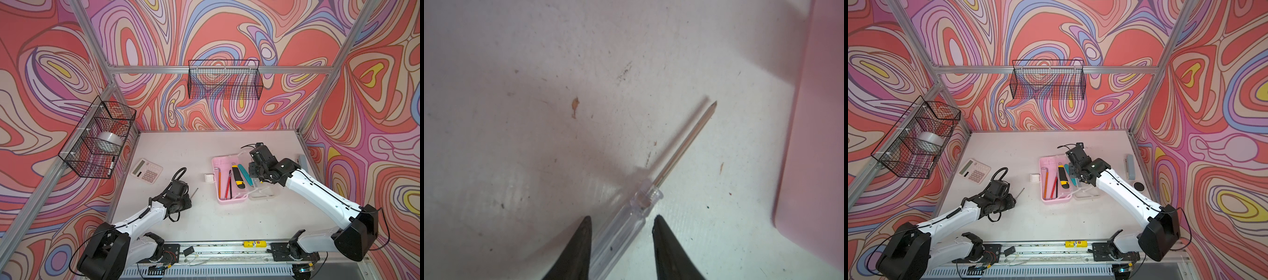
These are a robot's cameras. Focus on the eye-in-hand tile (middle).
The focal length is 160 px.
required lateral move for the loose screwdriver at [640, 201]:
right
